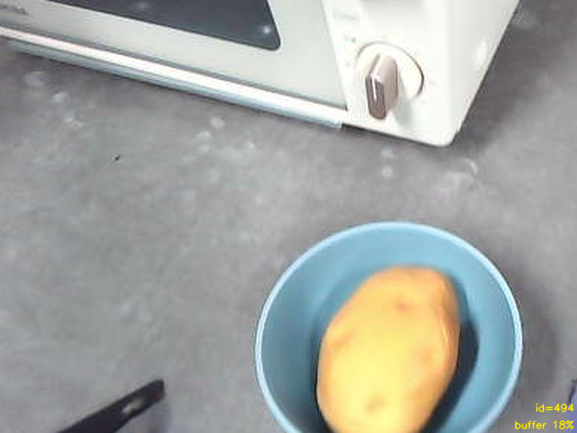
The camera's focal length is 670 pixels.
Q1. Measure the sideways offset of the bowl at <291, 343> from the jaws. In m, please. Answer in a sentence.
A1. The lateral offset of the bowl at <291, 343> from the gripper fingertips is 0.038m to the left.

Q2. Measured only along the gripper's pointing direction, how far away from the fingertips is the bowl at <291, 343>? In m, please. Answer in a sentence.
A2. Counting only the direction the gripper points, the bowl at <291, 343> is ahead of the jaw tips by 0.178m.

